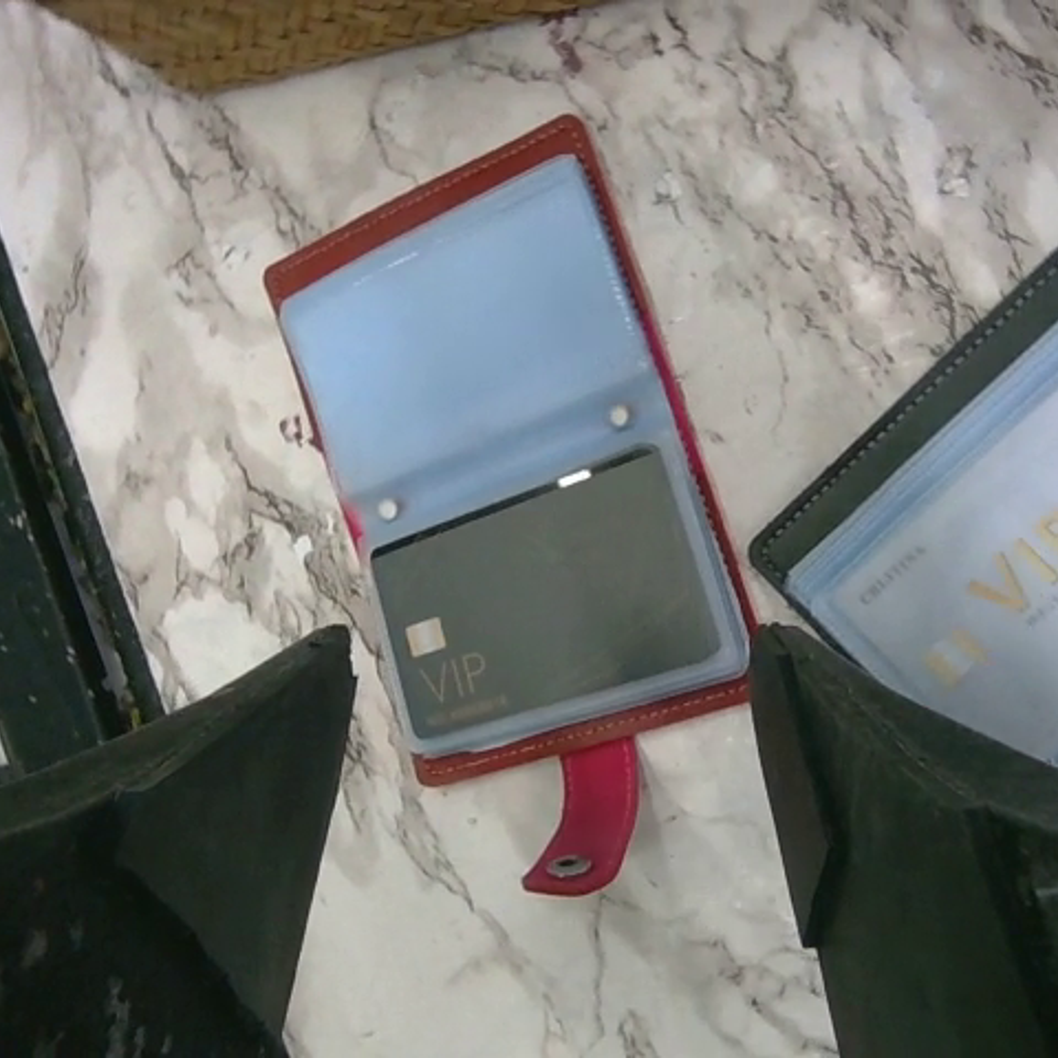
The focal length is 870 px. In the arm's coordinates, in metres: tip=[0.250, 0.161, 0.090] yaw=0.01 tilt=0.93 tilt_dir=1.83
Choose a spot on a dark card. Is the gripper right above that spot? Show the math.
Dark card: pixel (541, 600)
Where the gripper would land: (651, 619)
Error right in the image ≈ -0.029 m
Error up in the image ≈ 0.004 m
Image right, in the arm's axes = (cos(yaw), sin(yaw)) = (cos(0.01), sin(0.01)) = (1.000, 0.010)
Image up, in the arm's axes = (-sin(yaw), cos(yaw)) = (-0.010, 1.000)
Move = error right × image right + error up × image up = -0.029 × (1.000, 0.010) + 0.004 × (-0.010, 1.000) = (-0.029, 0.004) m
Target = tip + move = (0.250, 0.161) + (-0.029, 0.004) = (0.221, 0.165) m
Distance to move = √((-0.029)² + 0.004²) = 0.029 m
Lined up (within 0.02 m)? 0.029 ≥ 0.02, so no
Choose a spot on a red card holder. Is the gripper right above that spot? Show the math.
Red card holder: pixel (565, 137)
Where the gripper would land: (651, 619)
Error right in the image ≈ -0.024 m
Error up in the image ≈ 0.125 m
Image right, in the arm's axes = (cos(yaw), sin(yaw)) = (cos(0.01), sin(0.01)) = (1.000, 0.010)
Image up, in the arm's axes = (-sin(yaw), cos(yaw)) = (-0.010, 1.000)
Move = error right × image right + error up × image up = -0.024 × (1.000, 0.010) + 0.125 × (-0.010, 1.000) = (-0.025, 0.125) m
Target = tip + move = (0.250, 0.161) + (-0.025, 0.125) = (0.225, 0.286) m
Distance to move = √((-0.025)² + 0.125²) = 0.127 m
Lined up (within 0.02 m)? 0.127 ≥ 0.02, so no
